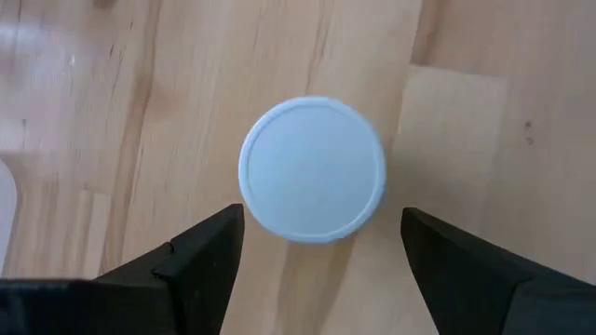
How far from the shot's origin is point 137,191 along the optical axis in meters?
0.152

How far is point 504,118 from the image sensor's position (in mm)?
134

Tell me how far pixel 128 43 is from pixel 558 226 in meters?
0.221

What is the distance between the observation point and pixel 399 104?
5.47 inches

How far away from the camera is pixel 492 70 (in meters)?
0.134

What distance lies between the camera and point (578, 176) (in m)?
0.131

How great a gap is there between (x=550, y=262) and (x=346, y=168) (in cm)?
11.9

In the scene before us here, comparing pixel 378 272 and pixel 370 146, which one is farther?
pixel 378 272

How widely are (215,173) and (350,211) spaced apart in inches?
3.47

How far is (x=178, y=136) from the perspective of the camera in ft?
0.492

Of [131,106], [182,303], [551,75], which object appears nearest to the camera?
[182,303]

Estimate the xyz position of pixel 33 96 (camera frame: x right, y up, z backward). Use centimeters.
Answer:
(-14.1, 3.9, -15.8)

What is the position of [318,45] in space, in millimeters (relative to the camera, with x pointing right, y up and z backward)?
(9, 59, -143)

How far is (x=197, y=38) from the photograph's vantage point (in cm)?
14.9

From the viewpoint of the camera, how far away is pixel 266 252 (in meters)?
0.146

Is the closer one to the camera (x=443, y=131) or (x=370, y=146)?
(x=370, y=146)

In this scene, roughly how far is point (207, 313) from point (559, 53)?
0.566 feet
